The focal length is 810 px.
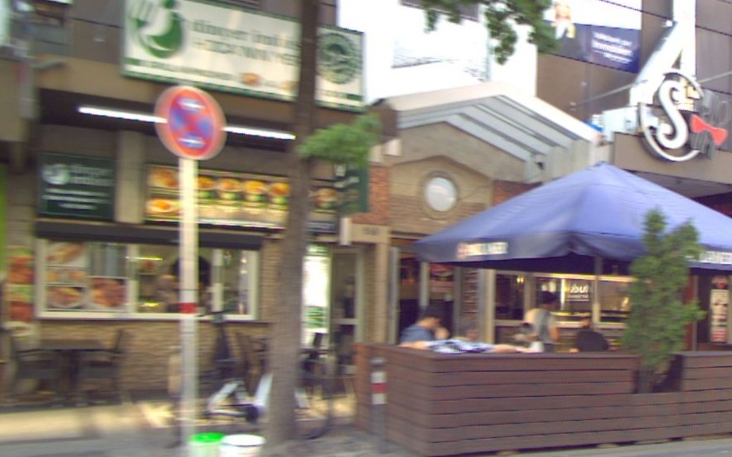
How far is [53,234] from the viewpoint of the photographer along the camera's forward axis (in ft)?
38.7

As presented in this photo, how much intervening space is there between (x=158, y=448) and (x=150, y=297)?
624 centimetres

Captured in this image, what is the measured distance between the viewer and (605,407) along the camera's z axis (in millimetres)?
8544

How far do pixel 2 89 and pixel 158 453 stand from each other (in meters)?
4.19

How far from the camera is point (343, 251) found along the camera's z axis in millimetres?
14426

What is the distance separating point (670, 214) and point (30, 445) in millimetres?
7401

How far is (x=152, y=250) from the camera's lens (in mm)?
15340

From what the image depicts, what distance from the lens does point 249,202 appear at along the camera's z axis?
1238cm

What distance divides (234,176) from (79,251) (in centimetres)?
228

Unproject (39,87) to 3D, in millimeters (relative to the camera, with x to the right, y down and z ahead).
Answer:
(-3511, -1451, 9925)

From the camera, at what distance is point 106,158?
1146 cm

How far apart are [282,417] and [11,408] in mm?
3461

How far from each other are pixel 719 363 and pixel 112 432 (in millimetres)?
6771

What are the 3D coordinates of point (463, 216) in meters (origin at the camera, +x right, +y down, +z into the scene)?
(1.40, -0.17, 11.62)

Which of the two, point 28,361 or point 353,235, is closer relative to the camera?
point 28,361

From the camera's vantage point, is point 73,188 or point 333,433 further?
point 73,188

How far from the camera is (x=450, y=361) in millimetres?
7915

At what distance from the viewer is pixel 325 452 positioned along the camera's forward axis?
793cm

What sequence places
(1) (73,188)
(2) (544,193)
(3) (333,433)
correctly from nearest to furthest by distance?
(3) (333,433)
(2) (544,193)
(1) (73,188)

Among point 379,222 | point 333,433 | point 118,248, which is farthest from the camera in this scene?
point 379,222

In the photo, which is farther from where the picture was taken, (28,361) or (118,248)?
(118,248)

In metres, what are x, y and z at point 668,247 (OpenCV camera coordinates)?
(3.43, 0.18, 8.84)

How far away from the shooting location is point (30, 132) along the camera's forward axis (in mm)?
11648
